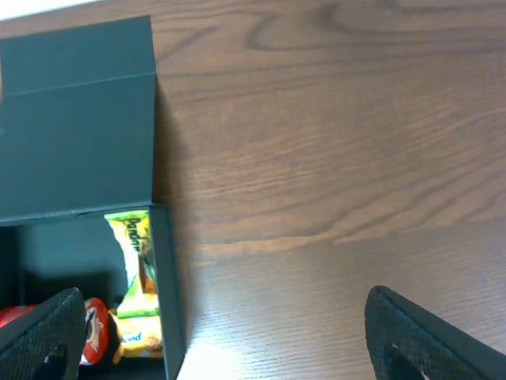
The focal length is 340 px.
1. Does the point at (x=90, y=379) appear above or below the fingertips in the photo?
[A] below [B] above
[A] below
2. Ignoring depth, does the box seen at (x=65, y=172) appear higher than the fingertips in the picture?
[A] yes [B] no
[A] yes
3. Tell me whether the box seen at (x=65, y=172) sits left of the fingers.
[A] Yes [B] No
[A] Yes
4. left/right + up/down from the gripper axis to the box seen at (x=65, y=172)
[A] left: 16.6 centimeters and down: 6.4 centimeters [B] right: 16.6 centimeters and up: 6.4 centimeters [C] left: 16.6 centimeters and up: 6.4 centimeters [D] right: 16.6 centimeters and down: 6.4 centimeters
[A] left: 16.6 centimeters and down: 6.4 centimeters
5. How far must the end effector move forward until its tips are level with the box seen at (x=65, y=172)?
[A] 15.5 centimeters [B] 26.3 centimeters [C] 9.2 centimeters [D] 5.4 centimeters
[B] 26.3 centimeters
